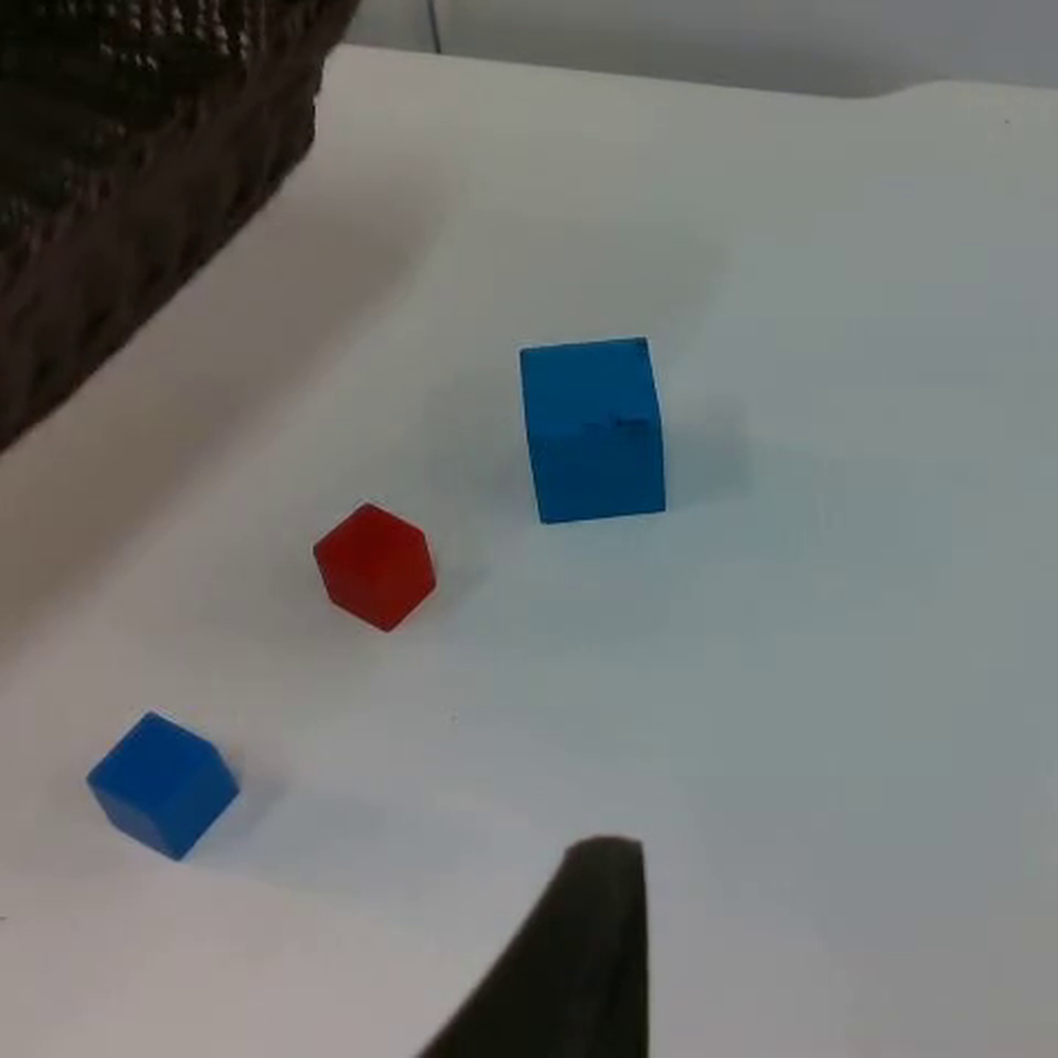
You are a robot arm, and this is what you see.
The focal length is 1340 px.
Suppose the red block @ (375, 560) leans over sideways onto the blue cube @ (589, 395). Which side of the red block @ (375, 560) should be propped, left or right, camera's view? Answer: right
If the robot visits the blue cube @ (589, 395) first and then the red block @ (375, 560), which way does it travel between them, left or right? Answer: left
